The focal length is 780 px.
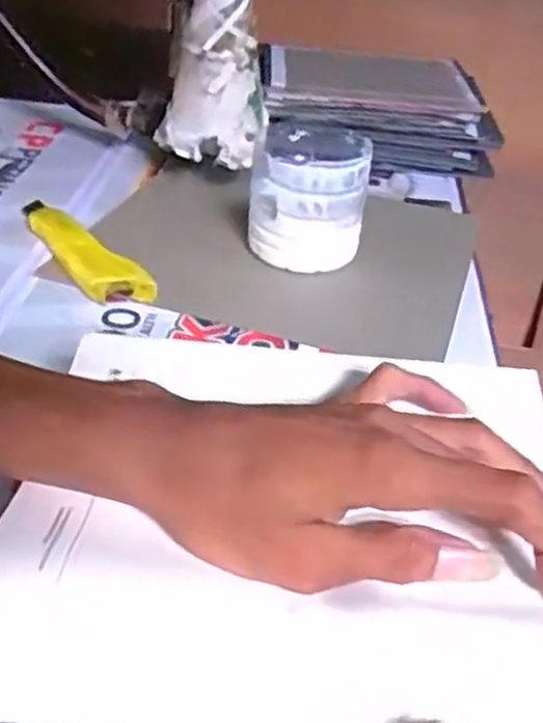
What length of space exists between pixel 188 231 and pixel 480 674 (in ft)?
1.505

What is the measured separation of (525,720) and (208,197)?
504 mm

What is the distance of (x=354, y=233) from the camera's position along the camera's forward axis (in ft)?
1.905

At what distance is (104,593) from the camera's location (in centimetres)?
26.9

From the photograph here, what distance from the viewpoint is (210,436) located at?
0.917 ft

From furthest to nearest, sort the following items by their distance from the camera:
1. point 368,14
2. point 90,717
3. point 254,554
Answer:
1. point 368,14
2. point 90,717
3. point 254,554

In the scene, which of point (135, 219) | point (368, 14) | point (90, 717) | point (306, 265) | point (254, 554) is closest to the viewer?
point (254, 554)

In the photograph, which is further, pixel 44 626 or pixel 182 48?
pixel 182 48

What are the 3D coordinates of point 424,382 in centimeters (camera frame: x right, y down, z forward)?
(6.7, 0.9, 33.9)

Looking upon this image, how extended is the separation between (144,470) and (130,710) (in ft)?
0.297

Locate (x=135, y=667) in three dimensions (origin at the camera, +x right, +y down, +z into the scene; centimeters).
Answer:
(-4.8, 10.9, 28.6)

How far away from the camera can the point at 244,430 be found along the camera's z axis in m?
0.277

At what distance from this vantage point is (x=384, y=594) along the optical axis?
0.883 feet

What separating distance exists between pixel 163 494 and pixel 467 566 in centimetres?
11.1

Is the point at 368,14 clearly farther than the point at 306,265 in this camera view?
Yes

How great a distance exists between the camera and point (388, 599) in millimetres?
269

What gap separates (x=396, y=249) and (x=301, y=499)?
422 millimetres

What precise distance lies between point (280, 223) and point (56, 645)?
35.8 centimetres

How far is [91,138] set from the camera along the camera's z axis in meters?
0.755

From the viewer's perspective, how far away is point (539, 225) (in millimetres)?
1508

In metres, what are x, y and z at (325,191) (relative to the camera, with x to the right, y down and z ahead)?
(0.037, -0.117, 0.536)

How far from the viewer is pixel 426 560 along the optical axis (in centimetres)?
27.2

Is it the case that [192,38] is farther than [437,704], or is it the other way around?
[192,38]
